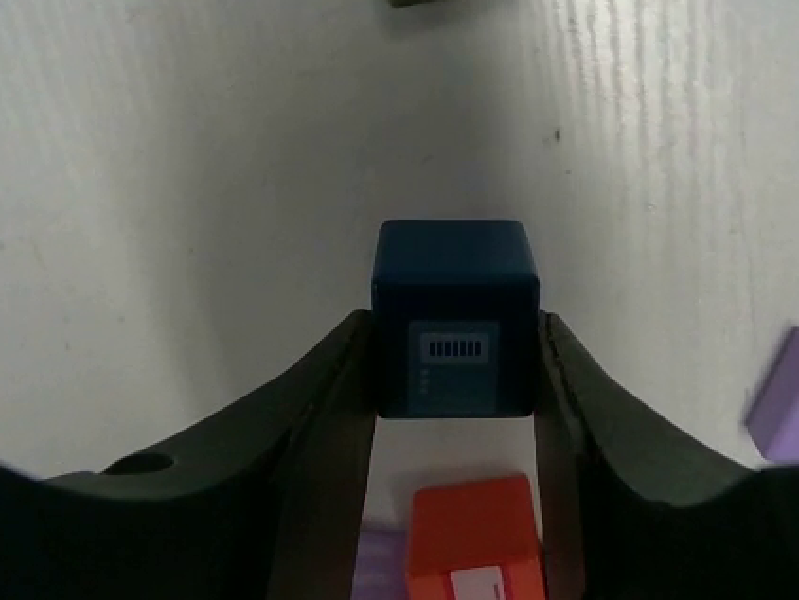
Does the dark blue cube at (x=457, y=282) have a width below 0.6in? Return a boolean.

false

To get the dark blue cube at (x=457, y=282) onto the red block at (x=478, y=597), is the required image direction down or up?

down

